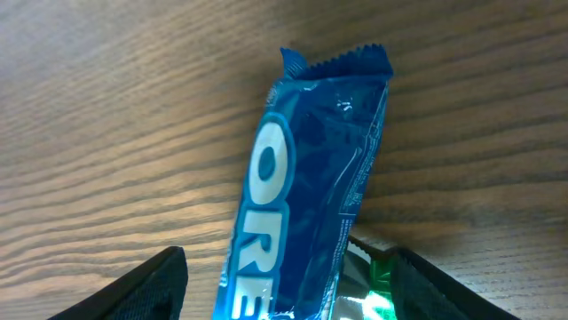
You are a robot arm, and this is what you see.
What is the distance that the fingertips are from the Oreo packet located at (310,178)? Around 2.9 centimetres.
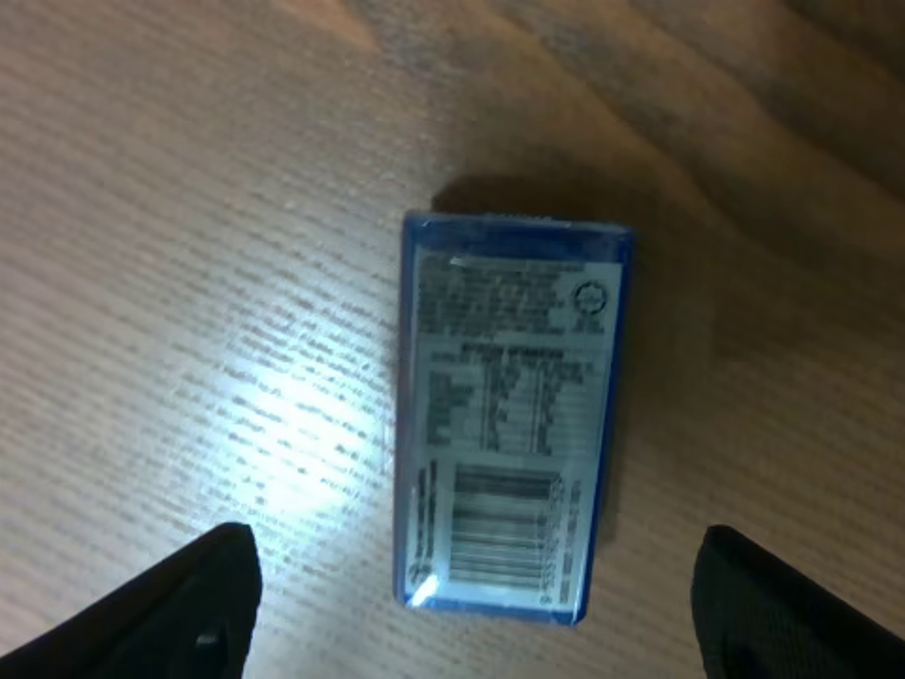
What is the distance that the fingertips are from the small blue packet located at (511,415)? Around 2.7 centimetres.
